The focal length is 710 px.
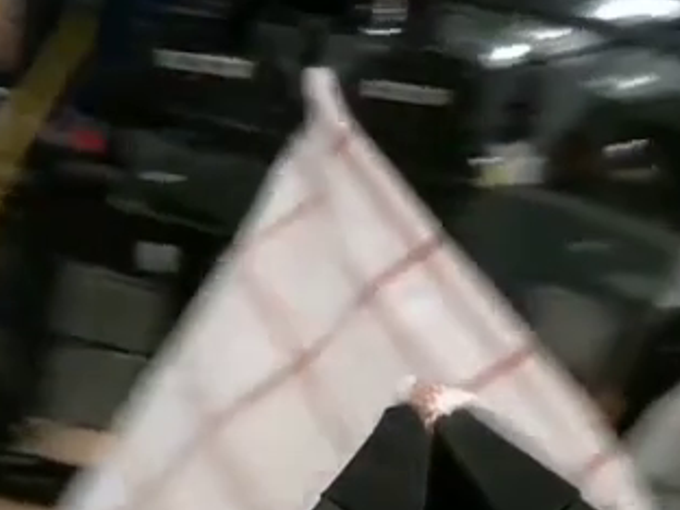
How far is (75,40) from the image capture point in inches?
46.89

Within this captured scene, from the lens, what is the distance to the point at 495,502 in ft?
0.225

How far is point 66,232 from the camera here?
0.712 meters

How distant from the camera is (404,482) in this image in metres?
0.073

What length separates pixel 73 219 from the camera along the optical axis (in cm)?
72.2

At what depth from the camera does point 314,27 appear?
0.451 m

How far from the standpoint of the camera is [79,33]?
47.13 inches
